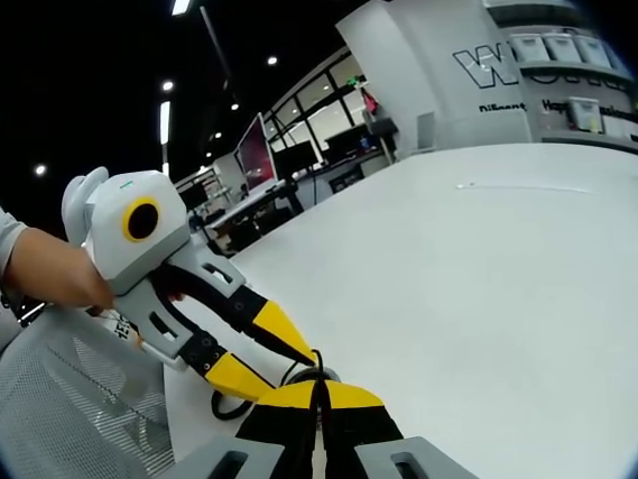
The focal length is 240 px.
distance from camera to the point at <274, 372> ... 6.9 in
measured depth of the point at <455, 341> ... 5.2 in
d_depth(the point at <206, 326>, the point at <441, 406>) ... 8.0 in
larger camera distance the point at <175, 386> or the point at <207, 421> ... the point at <175, 386>
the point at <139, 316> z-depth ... 4.6 in
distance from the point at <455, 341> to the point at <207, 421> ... 8.1 in
